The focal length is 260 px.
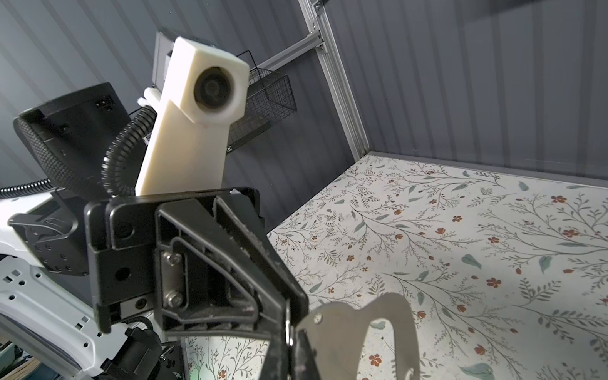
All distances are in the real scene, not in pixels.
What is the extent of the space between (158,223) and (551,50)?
0.59 metres

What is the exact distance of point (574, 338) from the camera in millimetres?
302

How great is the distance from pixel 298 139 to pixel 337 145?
158 millimetres

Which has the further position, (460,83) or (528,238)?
(460,83)

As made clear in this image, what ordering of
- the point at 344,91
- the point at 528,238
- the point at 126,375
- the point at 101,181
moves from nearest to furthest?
the point at 101,181
the point at 126,375
the point at 528,238
the point at 344,91

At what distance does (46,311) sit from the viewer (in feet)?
1.10

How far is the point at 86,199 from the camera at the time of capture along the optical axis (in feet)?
0.57

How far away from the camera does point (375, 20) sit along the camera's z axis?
2.121 ft

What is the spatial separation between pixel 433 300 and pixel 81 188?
0.45m

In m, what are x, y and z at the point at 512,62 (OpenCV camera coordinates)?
(0.364, -0.208, 0.480)

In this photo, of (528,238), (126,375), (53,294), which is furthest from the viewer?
(528,238)

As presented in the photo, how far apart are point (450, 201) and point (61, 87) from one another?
843 mm

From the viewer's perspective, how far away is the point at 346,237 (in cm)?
59.6

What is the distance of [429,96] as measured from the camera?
2.103 feet

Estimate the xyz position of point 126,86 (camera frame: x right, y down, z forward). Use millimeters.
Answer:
(-408, -222, 578)

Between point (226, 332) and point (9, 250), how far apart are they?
0.28m

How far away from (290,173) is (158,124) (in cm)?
70.4

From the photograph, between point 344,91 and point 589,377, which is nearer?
point 589,377

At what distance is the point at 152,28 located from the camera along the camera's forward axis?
58.7 cm

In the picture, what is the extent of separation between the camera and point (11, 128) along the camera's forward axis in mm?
498

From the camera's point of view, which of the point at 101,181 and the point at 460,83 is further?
the point at 460,83

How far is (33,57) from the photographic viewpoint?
498 mm

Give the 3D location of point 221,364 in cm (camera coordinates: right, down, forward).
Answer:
(-15.5, 30.3, 46.5)
